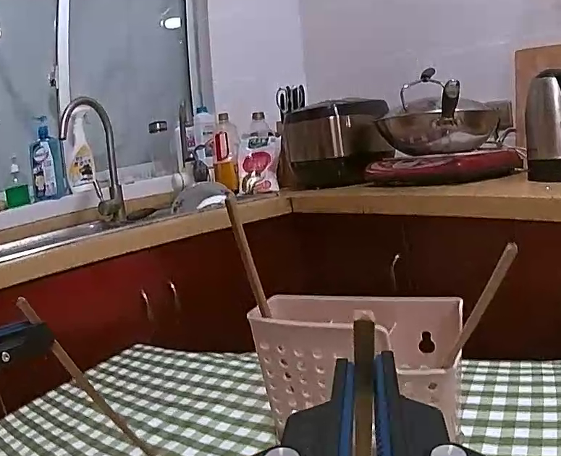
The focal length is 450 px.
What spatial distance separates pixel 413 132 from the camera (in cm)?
98.9

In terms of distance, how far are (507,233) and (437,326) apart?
380mm

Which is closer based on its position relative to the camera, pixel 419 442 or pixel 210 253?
pixel 419 442

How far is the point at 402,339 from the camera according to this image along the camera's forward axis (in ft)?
1.252

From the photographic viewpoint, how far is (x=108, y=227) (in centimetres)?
122.7

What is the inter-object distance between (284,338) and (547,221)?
0.468 meters

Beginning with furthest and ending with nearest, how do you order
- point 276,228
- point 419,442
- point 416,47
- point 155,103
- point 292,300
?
point 155,103 > point 416,47 > point 276,228 > point 292,300 > point 419,442

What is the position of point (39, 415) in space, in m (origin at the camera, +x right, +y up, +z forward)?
(-0.360, -0.254, 0.531)

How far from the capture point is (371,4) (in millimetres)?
1463

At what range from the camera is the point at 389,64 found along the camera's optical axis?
4.787 ft

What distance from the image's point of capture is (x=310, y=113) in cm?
116.1

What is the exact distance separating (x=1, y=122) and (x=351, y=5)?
1344 mm

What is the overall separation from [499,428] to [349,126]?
3.012 ft

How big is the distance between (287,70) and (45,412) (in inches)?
61.92

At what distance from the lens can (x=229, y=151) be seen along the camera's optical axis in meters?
1.426

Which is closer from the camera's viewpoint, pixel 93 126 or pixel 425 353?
pixel 425 353

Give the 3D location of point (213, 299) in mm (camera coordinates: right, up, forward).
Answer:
(-153, -157, 984)

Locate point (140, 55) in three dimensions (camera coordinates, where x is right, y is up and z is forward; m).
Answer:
(-0.573, 0.675, 1.604)

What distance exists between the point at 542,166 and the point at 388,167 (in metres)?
0.353

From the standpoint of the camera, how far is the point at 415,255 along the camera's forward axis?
0.823 m

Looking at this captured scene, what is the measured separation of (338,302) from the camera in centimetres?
40.7

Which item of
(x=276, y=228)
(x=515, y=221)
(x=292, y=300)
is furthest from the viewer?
(x=276, y=228)

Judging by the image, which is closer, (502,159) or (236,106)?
(502,159)
